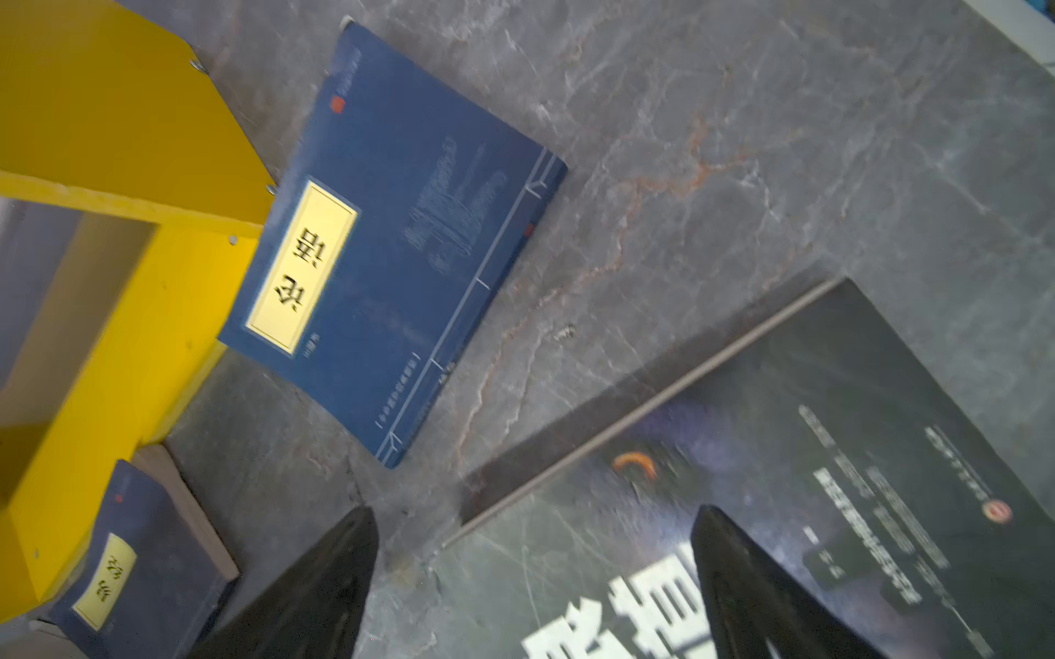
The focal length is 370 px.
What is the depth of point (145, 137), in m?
0.198
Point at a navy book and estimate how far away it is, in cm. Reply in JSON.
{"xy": [415, 193], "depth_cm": 19.8}
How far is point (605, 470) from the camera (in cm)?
15.6
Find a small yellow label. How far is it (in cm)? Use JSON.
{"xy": [324, 218], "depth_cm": 20.9}
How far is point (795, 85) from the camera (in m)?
0.148
